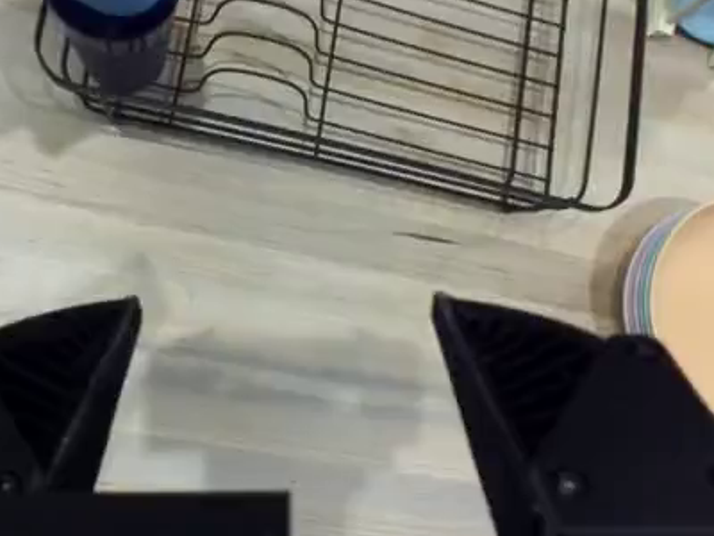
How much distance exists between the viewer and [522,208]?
0.540 metres

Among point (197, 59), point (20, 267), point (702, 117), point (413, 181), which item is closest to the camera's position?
point (20, 267)

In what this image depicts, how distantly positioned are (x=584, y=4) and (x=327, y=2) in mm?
236

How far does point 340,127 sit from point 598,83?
8.35 inches

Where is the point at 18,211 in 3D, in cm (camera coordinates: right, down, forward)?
(-23.7, -3.9, 43.2)

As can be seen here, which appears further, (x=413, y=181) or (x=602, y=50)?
(x=602, y=50)

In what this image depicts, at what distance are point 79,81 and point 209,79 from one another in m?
0.096

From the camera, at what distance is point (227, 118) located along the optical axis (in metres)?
0.462

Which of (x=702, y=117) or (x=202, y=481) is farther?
(x=702, y=117)

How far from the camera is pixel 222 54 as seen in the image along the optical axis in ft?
1.606

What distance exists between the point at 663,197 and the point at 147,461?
47.8 cm

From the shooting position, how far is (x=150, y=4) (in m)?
0.334

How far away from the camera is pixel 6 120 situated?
43.6 centimetres

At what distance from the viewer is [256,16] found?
50.1 centimetres

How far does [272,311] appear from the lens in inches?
18.92

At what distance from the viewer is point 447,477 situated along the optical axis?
0.509m

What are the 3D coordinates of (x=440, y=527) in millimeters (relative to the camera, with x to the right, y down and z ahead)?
(60, 193, 502)

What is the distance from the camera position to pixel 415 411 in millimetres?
506

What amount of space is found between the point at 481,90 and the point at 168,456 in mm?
379

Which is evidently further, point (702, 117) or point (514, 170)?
point (702, 117)

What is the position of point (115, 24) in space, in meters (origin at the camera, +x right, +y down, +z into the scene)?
(-0.129, -0.131, 0.334)

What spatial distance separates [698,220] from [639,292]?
0.276 ft

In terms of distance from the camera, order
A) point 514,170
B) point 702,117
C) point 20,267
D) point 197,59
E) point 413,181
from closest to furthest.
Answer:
point 20,267, point 197,59, point 413,181, point 514,170, point 702,117
